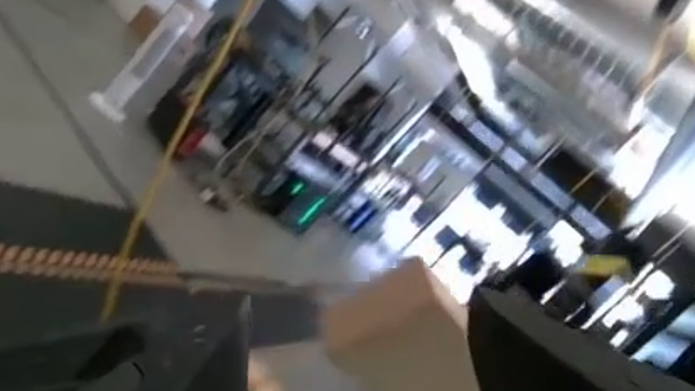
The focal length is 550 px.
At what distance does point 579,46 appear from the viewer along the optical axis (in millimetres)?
4088

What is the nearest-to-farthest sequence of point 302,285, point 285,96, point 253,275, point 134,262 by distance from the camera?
point 134,262
point 253,275
point 302,285
point 285,96

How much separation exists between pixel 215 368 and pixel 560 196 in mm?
4910

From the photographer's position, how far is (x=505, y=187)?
4.81 meters

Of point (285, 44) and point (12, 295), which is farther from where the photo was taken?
point (285, 44)

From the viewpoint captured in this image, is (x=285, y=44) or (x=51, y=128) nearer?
(x=51, y=128)

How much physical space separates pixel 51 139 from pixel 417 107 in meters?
3.18

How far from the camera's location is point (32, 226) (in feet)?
6.76

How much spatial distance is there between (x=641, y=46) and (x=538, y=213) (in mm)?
1516

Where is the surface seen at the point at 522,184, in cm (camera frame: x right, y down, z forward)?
(147.4, -8.6, 478.9)

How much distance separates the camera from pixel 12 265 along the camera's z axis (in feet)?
5.90

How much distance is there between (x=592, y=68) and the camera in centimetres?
413.2

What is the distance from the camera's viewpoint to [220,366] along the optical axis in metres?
0.08

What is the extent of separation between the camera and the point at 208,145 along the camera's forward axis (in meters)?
4.40

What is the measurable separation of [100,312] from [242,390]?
2111mm

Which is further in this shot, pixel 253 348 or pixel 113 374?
pixel 253 348

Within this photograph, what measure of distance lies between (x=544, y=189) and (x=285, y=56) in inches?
94.25

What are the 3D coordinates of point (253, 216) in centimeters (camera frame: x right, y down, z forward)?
(-75.9, 17.3, 434.8)

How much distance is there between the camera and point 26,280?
179.7cm

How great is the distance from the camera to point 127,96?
149.06 inches

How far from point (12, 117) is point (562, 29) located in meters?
3.62

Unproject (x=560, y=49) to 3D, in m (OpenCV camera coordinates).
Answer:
(1.587, -1.087, 4.281)

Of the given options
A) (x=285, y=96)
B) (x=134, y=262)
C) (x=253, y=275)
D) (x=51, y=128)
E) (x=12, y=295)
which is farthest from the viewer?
(x=285, y=96)
